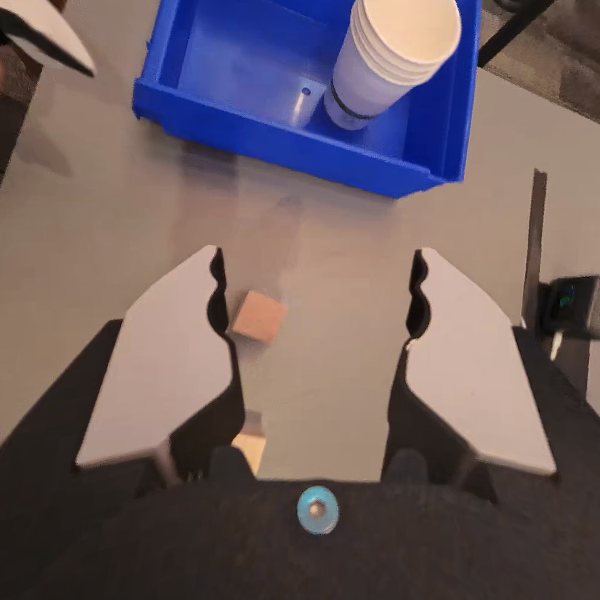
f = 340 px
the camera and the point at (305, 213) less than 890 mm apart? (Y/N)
Y.
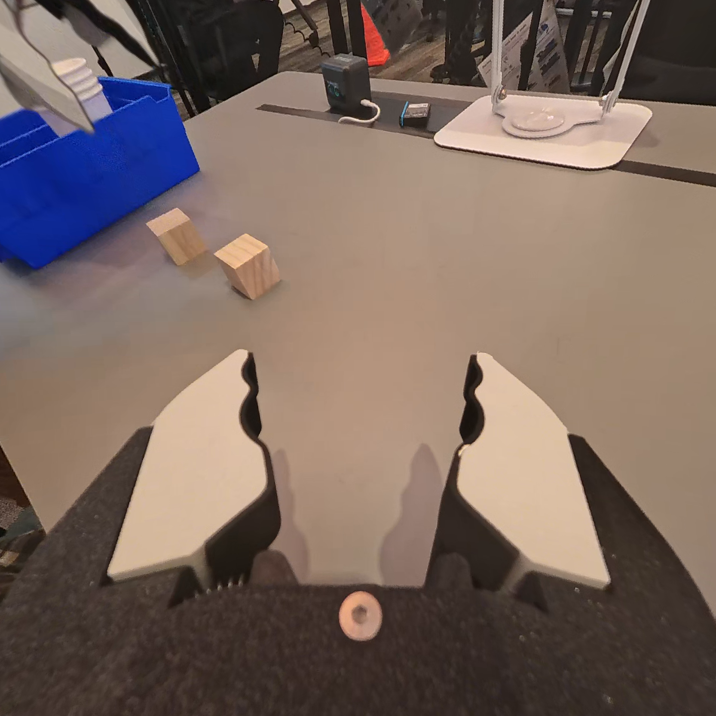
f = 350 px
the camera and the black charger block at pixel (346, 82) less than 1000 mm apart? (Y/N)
Y.
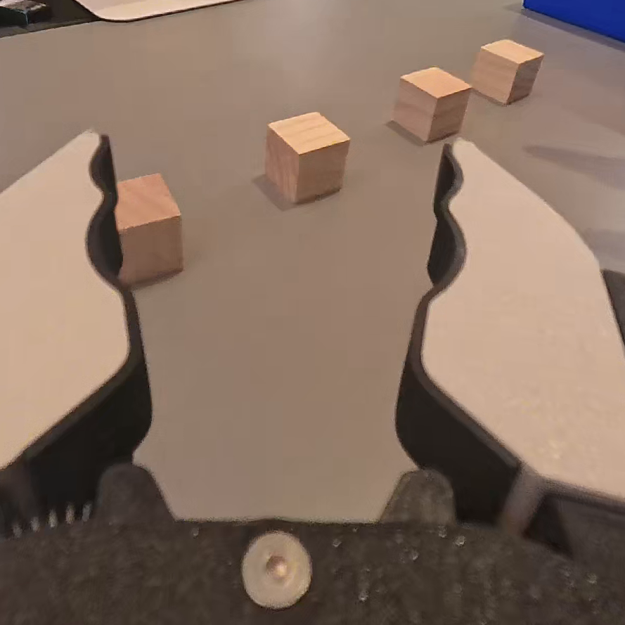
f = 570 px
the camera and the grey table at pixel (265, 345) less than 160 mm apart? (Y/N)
N.
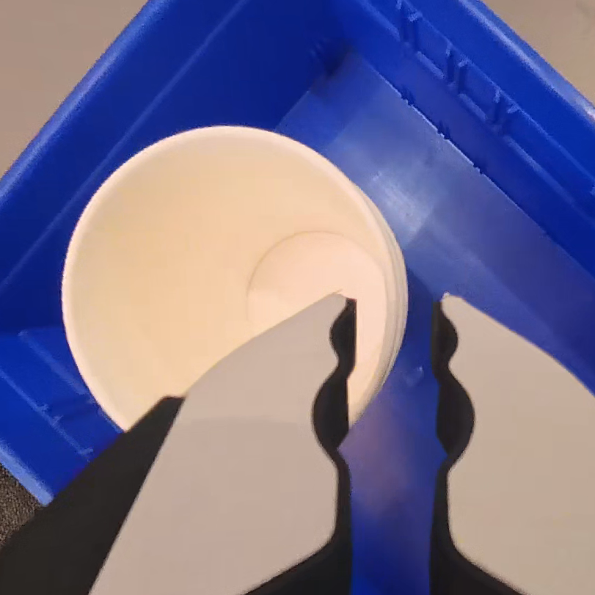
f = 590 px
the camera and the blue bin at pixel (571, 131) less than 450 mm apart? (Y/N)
Y.
